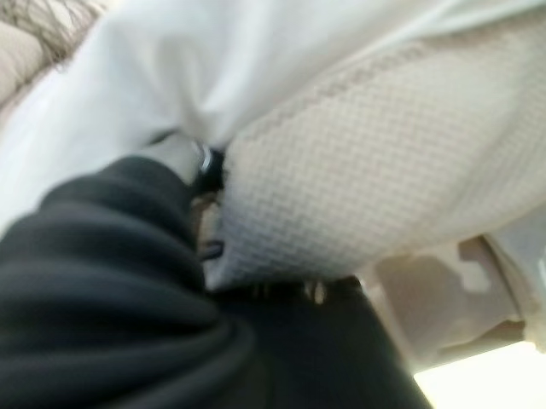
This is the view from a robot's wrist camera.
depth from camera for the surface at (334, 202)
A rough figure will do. 8 centimeters
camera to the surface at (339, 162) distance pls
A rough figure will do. 8 centimeters
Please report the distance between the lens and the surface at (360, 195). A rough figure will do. 8 centimeters
